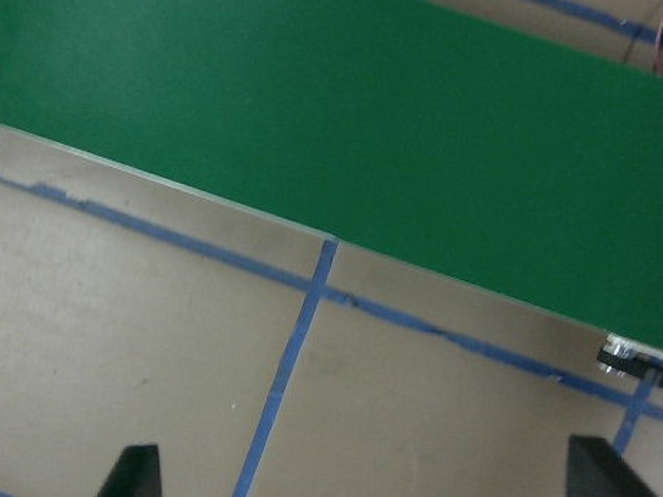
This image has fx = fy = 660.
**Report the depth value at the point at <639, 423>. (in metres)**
Somewhere near 0.471 metres.

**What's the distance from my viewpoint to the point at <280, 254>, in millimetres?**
Roughly 464 millimetres from the viewpoint.

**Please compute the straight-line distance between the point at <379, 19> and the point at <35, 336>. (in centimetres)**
Estimated: 33.2 centimetres.

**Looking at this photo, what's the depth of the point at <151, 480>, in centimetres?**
Approximately 13.7 centimetres.

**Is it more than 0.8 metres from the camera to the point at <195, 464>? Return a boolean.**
False

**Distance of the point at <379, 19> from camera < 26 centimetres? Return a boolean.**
False

